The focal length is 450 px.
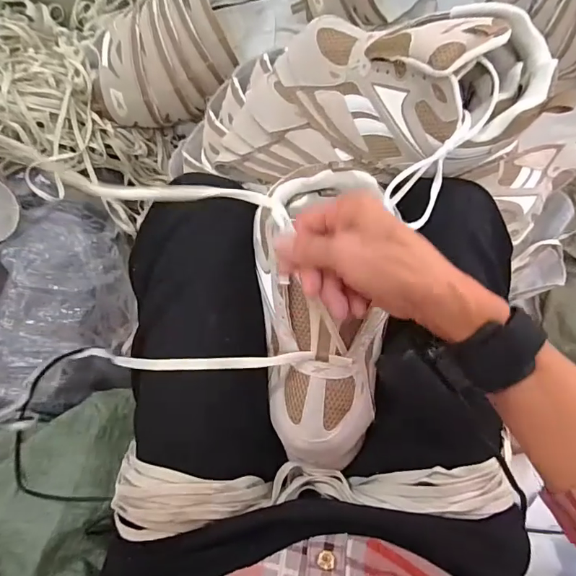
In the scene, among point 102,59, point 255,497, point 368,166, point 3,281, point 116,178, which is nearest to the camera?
point 255,497

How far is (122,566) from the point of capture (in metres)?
0.376

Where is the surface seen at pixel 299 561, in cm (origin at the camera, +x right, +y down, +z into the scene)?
(0.7, 17.1, 27.9)

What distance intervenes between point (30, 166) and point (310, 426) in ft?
1.987

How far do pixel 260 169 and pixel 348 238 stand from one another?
25.9 cm

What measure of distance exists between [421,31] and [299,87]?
0.447 ft

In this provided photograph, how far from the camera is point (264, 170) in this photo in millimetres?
492

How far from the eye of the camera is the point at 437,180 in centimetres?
37.5

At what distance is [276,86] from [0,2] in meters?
0.648

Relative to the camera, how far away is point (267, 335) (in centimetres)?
39.4

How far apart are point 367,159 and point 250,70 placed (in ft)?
0.929

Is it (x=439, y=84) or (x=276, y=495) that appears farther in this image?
(x=276, y=495)

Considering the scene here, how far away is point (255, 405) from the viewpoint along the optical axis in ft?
1.329

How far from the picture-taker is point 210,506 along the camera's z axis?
0.361 metres

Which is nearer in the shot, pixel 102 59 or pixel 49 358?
pixel 49 358

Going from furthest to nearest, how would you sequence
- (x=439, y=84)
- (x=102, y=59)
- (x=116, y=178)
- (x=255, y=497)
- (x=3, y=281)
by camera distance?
1. (x=116, y=178)
2. (x=102, y=59)
3. (x=3, y=281)
4. (x=255, y=497)
5. (x=439, y=84)

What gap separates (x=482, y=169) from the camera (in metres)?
0.542

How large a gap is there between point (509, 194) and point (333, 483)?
15.54 inches

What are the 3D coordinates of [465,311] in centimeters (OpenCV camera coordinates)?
(9.8, 1.3, 24.6)

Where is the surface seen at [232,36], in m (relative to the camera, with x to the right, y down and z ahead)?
(-0.099, -0.451, 0.801)

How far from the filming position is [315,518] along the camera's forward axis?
406 millimetres

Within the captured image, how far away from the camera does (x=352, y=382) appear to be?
14.35 inches

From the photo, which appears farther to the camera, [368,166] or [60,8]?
[60,8]
